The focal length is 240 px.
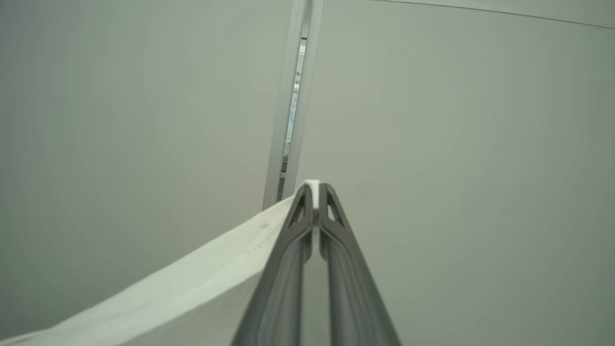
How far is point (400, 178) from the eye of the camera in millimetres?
625

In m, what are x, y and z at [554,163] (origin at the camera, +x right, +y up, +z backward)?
(0.627, 0.022, -0.579)

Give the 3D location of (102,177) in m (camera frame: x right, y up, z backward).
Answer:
(-0.602, -0.016, -0.679)

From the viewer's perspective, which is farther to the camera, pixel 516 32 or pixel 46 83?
pixel 46 83

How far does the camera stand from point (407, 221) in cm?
62.2

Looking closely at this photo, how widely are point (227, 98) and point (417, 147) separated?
0.534 meters

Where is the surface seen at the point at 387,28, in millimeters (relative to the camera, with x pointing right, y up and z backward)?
(215, 385, -629)

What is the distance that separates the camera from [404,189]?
0.623 meters

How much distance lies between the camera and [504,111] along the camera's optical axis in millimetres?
598

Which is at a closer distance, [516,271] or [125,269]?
[516,271]

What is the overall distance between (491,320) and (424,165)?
437 millimetres

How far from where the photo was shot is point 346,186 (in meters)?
0.637

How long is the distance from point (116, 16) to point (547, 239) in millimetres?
1345

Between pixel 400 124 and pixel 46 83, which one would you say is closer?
pixel 400 124

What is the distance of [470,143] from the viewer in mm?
606

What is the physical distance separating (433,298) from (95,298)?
960 millimetres

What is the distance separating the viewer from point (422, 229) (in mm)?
617

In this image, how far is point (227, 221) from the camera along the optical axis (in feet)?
2.173

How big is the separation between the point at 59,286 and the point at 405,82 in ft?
3.855

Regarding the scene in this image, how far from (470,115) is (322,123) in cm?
38.4

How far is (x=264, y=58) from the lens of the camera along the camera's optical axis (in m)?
0.659
